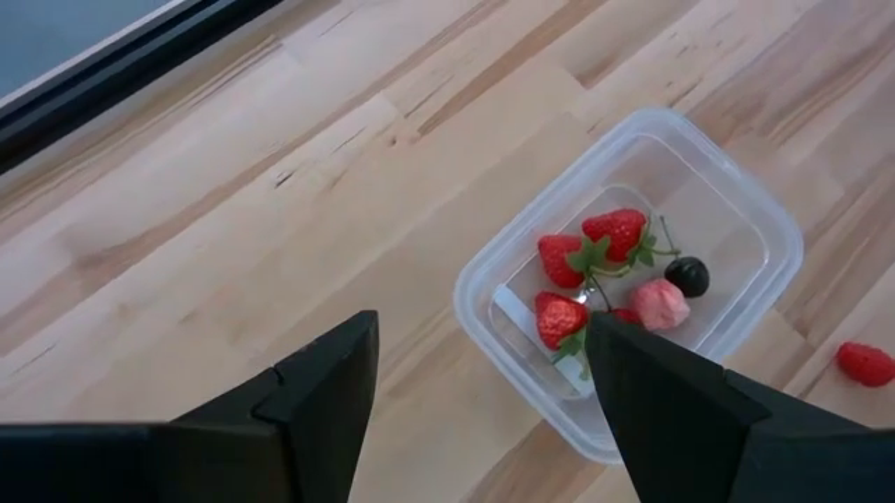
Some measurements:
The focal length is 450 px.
Tell me the gap between the fingertips and the container at (657, 169). In cm, please.
24.7 centimetres.
Is my end effector aligned on the red strawberry at (561, 313) inside 3 centimetres? (Y/N)
N.
State the lateral offset of the dark cherry at (685, 271) with respect to the gripper tips. In cm, please.
12.9 centimetres to the right.
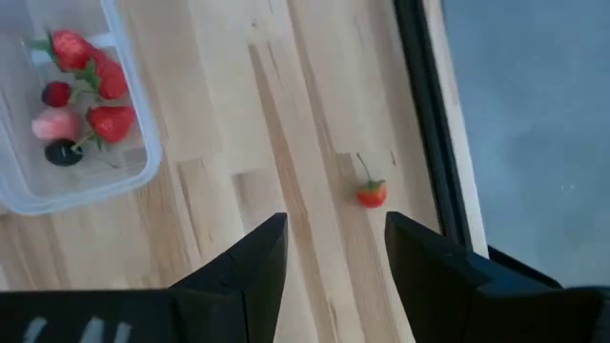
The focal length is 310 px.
Tell me the gap between the fingertips and the stem at (356, 152). In cm, please.
19.5 centimetres.
State the lateral offset of the container at (43, 187) with respect to the gripper tips. In cm, please.
25.3 centimetres to the left.
